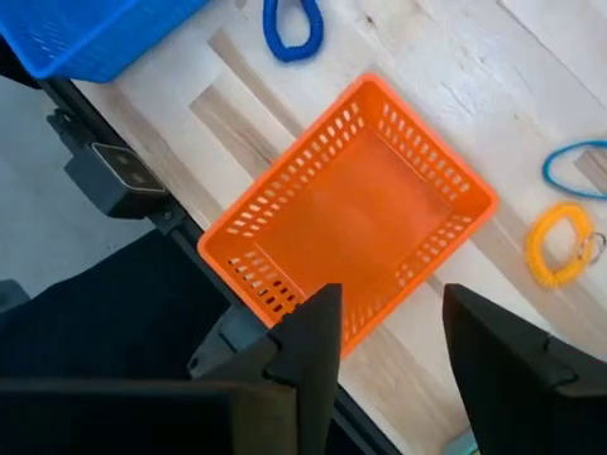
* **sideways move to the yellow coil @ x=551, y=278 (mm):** right 127
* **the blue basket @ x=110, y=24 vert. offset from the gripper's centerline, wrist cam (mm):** up 86
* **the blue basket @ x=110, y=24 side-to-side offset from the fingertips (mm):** left 167
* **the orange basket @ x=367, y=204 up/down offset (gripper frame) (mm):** down 33
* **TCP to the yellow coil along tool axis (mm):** 162
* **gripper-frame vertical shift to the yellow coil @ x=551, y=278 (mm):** down 78
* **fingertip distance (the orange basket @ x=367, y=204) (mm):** 196
